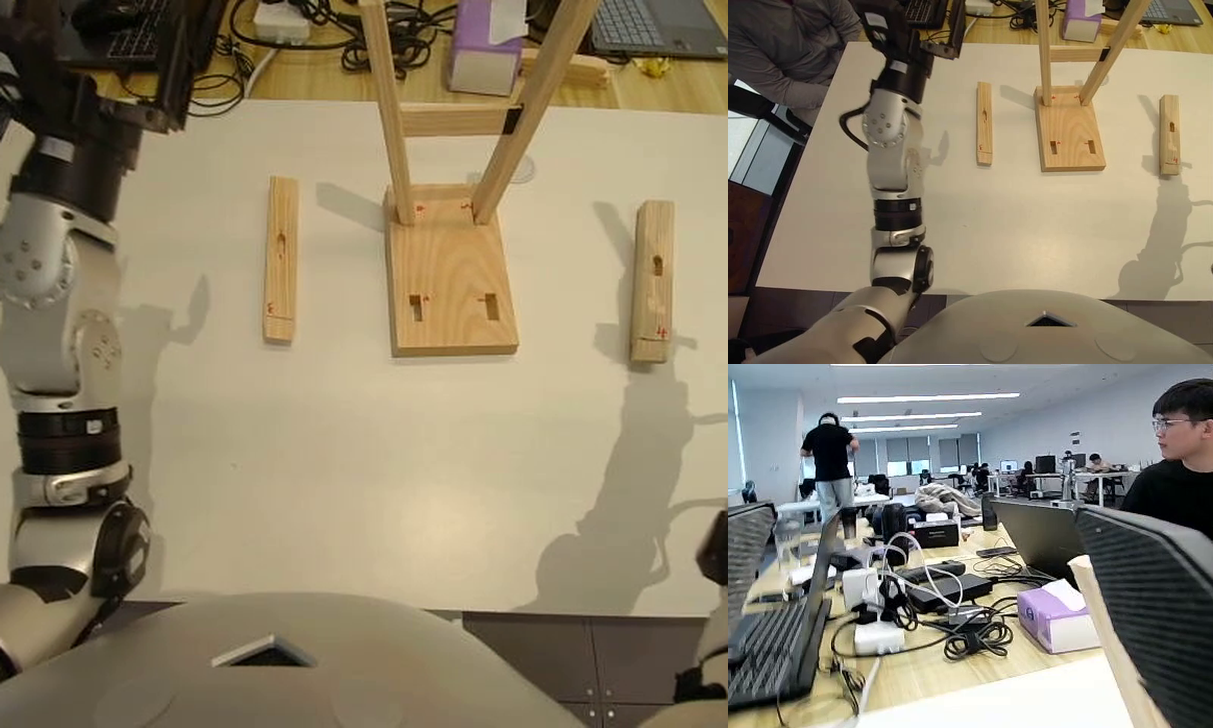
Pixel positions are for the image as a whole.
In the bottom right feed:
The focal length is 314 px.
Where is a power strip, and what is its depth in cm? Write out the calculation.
Location: (876, 639)
Edge pixels: (854, 639), (903, 636)
Apparent size = √((903 − 854)² + (639 − 636)²) = 49 px
True size ≈ 8.8 cm
Distance from the camera = focal length × true size ÷ apparent size = 314 × 8.8 ÷ 49 = 56.4 cm
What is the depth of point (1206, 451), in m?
1.040
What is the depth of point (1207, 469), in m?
1.060
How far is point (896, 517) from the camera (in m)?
1.107
